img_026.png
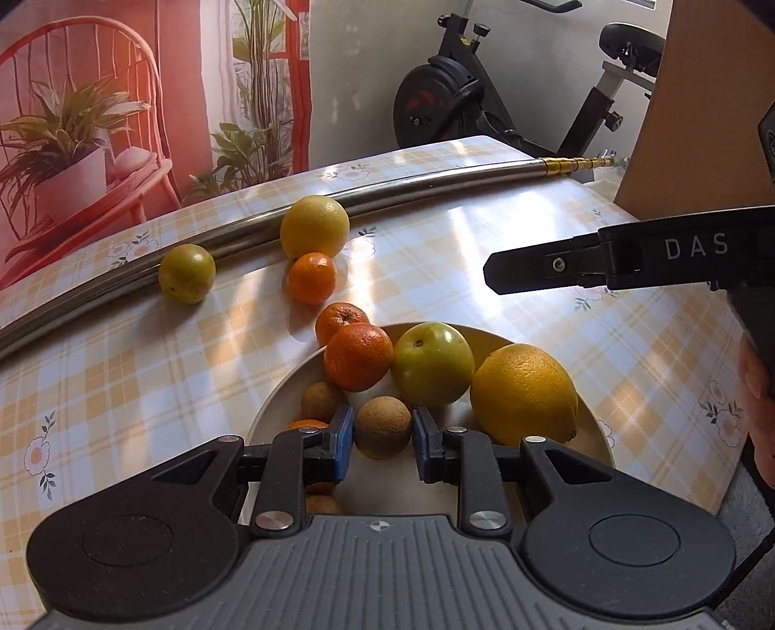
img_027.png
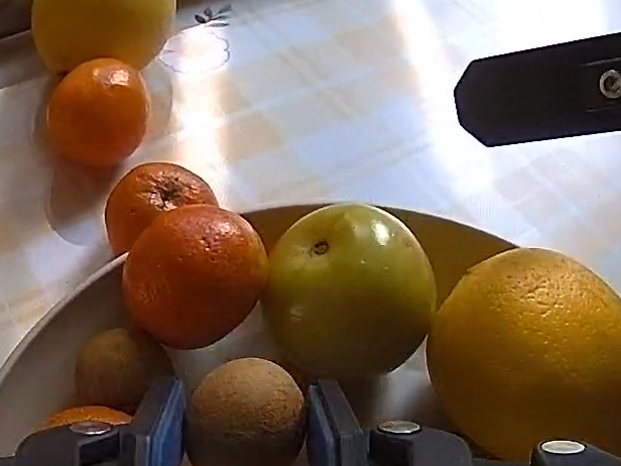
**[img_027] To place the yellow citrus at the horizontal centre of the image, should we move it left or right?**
Left.

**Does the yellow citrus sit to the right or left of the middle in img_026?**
Right.

